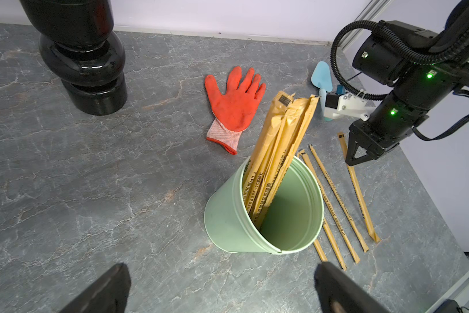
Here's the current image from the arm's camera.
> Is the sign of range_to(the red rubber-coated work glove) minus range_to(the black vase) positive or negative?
positive
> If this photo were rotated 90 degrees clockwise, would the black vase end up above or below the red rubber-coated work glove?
above
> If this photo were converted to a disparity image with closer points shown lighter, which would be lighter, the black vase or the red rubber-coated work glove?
the black vase
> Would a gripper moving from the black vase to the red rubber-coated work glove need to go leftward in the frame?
no
